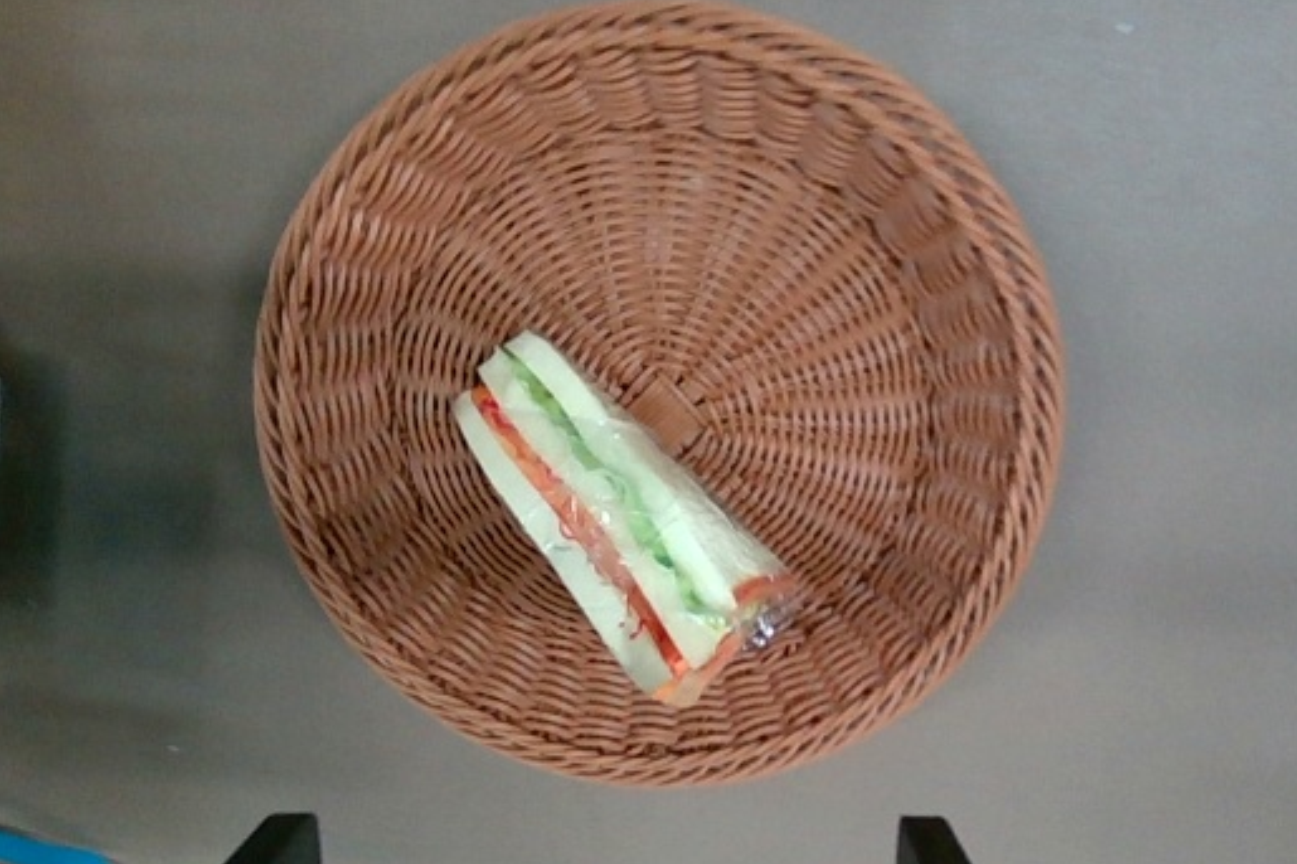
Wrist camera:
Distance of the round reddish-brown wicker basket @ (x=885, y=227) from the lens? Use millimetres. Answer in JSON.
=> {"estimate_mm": 361}
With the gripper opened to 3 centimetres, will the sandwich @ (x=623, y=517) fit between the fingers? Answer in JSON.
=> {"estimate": false}
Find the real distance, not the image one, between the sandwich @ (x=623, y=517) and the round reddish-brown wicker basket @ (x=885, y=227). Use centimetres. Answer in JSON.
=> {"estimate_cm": 14.7}
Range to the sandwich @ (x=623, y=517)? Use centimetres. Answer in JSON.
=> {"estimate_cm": 32.5}
